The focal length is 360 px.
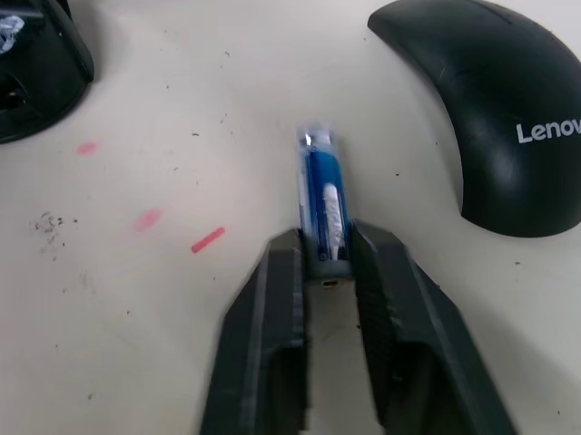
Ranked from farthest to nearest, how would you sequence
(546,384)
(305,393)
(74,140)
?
(74,140) → (546,384) → (305,393)

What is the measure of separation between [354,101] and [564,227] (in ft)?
0.25

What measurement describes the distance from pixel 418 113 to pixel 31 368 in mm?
137

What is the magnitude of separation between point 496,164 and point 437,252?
0.104 ft

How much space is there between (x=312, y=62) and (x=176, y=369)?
0.374 feet

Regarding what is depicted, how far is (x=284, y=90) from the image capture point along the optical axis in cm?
12.9

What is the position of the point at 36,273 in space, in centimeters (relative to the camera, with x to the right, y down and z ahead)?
(-6.9, 1.6, 9.6)

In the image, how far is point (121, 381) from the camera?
0.275 feet

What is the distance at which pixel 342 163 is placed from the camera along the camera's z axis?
11.4 cm

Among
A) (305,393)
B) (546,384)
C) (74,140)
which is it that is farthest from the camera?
(74,140)

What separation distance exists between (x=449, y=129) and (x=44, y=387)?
140mm

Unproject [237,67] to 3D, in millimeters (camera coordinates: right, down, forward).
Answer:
(-21, -55, 134)

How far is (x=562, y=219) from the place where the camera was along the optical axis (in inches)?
4.12

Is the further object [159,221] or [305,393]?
[159,221]

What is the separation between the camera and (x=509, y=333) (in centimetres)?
9.2

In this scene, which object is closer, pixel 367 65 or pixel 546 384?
pixel 546 384

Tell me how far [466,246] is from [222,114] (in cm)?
8.9

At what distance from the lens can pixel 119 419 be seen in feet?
0.26

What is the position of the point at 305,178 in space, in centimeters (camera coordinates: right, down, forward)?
(0.4, -1.0, 10.6)

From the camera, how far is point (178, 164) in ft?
0.37

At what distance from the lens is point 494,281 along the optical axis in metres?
0.10

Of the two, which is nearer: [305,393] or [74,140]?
[305,393]

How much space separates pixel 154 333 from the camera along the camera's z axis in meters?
0.09
